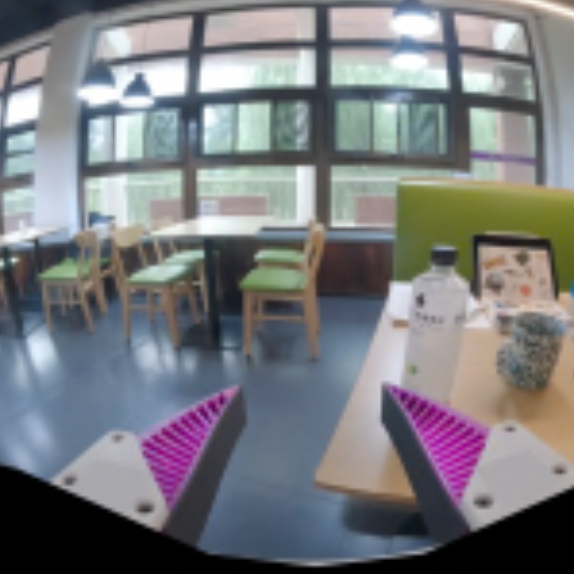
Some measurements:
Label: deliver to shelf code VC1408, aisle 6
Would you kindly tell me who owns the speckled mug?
I'm sorry, but the photo can't show who owns the mug.
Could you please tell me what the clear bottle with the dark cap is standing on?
A light wooden table
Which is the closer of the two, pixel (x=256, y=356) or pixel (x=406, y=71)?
pixel (x=256, y=356)
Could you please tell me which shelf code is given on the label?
VC1408
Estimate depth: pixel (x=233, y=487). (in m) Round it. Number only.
1.1
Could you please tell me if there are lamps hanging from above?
Yes, there are.
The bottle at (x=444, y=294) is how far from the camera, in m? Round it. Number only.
0.3
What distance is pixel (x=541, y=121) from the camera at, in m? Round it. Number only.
2.4
